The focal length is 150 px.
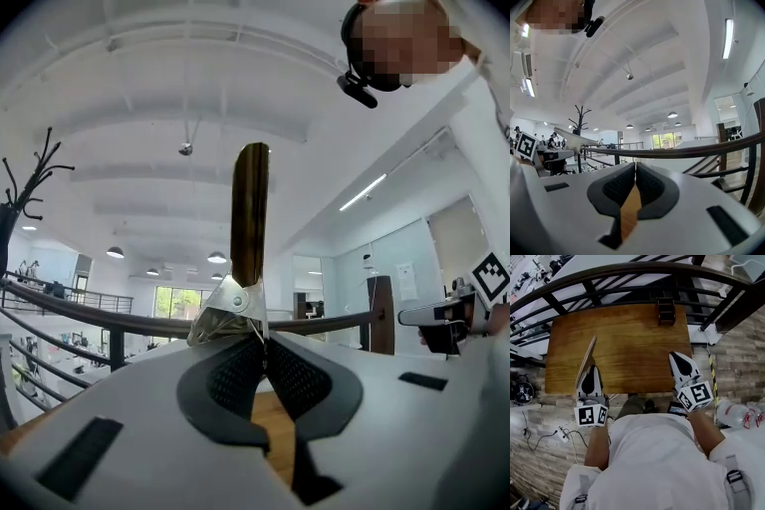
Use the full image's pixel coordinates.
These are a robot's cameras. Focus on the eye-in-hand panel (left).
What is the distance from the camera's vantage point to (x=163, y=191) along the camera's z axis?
341.0 cm

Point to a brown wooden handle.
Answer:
[249,214]

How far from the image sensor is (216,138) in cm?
226.8

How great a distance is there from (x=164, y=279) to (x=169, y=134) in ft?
18.858

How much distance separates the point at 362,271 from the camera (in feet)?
10.147

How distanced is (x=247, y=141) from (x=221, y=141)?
1.541 feet

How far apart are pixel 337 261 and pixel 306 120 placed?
3.453m

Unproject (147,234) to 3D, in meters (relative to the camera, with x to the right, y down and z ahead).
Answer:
(-3.905, -0.756, 4.875)

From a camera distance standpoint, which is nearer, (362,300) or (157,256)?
(362,300)

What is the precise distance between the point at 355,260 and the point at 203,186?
409.8 cm

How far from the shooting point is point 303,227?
2.120 meters

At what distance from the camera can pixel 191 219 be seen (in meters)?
4.395

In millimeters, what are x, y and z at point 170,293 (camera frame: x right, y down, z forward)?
(-3719, 1715, 6085)

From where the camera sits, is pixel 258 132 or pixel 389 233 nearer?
pixel 258 132

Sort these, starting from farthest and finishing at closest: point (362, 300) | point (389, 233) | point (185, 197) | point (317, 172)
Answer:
point (185, 197)
point (362, 300)
point (389, 233)
point (317, 172)

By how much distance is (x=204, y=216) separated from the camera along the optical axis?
14.412ft

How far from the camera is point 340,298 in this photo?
3618mm

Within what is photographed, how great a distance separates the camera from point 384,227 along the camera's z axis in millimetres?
2513
